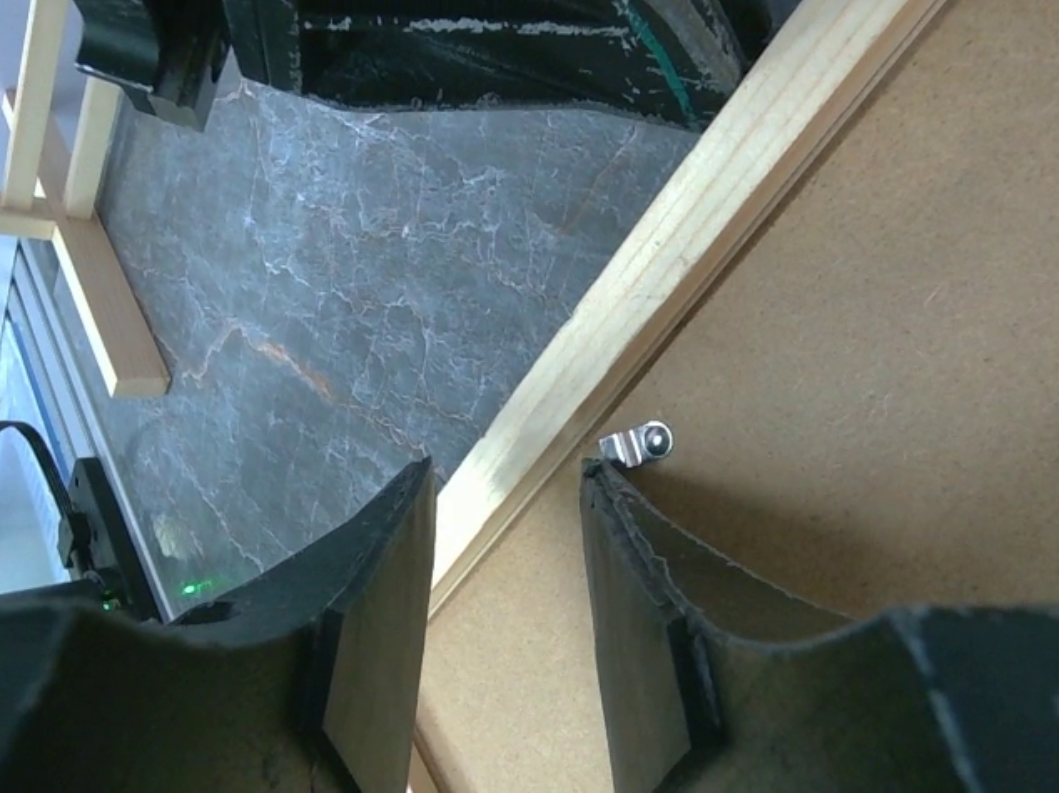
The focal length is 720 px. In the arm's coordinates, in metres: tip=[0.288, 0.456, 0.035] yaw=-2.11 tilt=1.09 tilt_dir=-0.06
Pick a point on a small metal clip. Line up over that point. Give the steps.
Small metal clip: at (635, 446)
Spot straight below the gripper: (533, 473)
Gap right in the image ≈ 0.021 m
Gap up in the image ≈ 0.006 m
Image right, in the arm's axes = (cos(yaw), sin(yaw)) = (cos(-2.11), sin(-2.11)) = (-0.513, -0.858)
Image up, in the arm's axes = (-sin(yaw), cos(yaw)) = (0.858, -0.513)
Move = gap right * image right + gap up * image up = 0.021 * (-0.513, -0.858) + 0.006 * (0.858, -0.513) = (-0.006, -0.021) m
Target = tip + move = (0.288, 0.456) + (-0.006, -0.021) = (0.282, 0.435) m
Distance to move = sqrt((-0.006)^2 + (-0.021)^2) = 0.022 m
Lined up before the move (within 0.02 m)? 0.022 >= 0.02, so no
